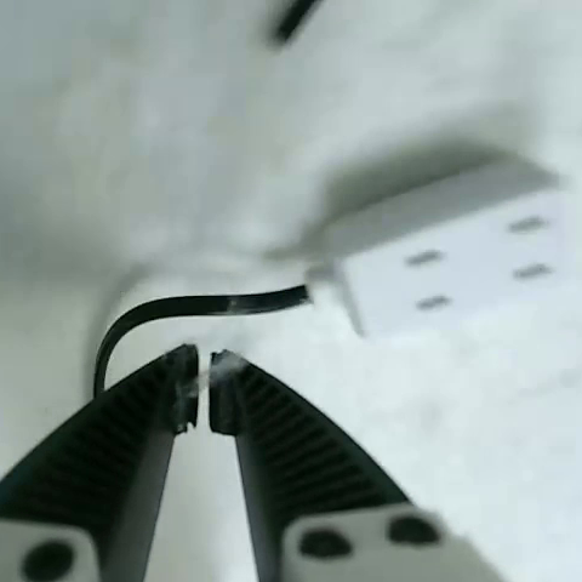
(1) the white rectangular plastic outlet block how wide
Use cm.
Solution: 3.3 centimetres
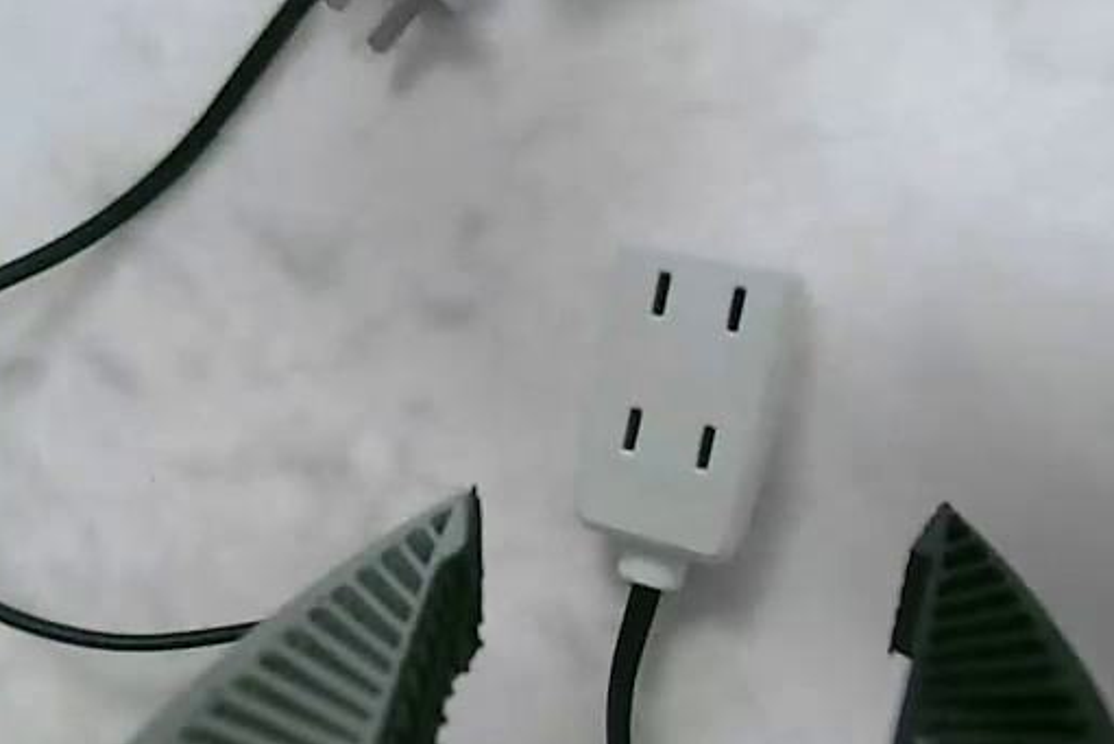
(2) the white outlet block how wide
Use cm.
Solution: 3.1 centimetres
